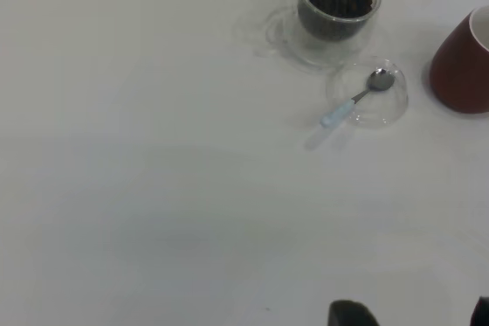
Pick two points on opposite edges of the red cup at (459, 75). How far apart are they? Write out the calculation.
Real size ≈ 8.8 cm
Opposite edges: (459, 24), (459, 111)
Size in pixels = 111 - 24 = 87 px
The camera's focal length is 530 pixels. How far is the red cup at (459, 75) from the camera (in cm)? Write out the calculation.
Depth = focal length * real size / size in pixels = 530 * 8.8 / 87 = 53.6 cm
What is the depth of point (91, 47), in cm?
57.4
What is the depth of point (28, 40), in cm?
56.9
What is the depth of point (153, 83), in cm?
56.3
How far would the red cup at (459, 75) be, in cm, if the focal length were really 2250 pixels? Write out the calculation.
Depth = focal length * real size / size in pixels = 2250 * 8.8 / 87 = 227.6 cm
